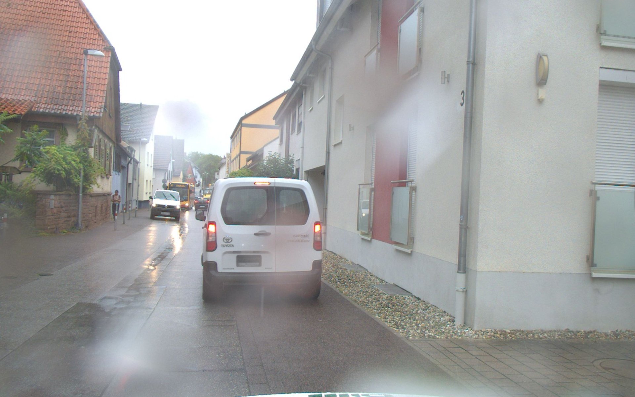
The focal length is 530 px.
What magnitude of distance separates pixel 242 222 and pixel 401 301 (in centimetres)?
274

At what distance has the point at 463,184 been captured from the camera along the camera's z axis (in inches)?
284

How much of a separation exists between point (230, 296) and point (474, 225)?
343 cm

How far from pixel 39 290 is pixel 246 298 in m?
3.34

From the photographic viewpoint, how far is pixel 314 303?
778 cm

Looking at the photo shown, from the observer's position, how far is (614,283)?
22.5ft

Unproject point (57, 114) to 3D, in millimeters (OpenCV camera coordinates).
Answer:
(-10054, -2904, 20215)

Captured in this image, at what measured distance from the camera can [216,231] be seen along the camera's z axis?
7.68 meters

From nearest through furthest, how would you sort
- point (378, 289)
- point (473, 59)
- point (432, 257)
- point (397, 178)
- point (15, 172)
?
point (473, 59) → point (432, 257) → point (378, 289) → point (397, 178) → point (15, 172)

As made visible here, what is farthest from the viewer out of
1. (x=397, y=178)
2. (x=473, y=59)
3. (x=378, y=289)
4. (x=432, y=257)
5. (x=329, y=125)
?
(x=329, y=125)

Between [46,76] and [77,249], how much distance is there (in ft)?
35.3

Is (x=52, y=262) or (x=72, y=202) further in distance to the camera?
(x=72, y=202)

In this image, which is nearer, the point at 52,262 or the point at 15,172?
the point at 52,262

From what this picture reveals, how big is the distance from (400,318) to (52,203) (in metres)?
14.6

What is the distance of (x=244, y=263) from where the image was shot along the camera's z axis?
7541mm

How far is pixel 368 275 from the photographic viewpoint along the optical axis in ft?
36.1

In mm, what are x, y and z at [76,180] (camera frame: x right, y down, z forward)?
(-8655, -501, 18784)

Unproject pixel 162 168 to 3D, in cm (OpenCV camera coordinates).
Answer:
(-2319, -371, 7752)

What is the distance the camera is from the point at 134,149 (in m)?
45.8

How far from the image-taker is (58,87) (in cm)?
2138

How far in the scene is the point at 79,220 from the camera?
19603mm

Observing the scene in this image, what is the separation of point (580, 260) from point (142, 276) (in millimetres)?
7731

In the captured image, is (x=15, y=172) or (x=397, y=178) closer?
(x=397, y=178)
